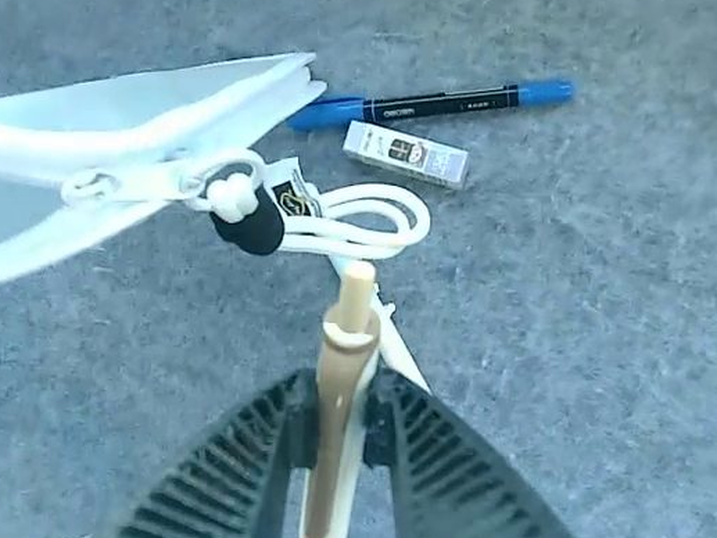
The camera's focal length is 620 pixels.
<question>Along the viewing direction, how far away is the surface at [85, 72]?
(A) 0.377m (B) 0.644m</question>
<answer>A</answer>
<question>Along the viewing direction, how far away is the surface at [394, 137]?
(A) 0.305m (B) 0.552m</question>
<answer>A</answer>
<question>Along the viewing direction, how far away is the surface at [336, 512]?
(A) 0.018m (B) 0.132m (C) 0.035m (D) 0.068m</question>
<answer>B</answer>
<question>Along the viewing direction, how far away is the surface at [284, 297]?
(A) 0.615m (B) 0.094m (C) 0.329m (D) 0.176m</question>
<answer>C</answer>
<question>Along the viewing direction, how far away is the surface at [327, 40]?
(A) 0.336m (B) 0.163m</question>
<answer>A</answer>
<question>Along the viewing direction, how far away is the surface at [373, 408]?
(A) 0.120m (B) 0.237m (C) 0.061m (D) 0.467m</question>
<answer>A</answer>
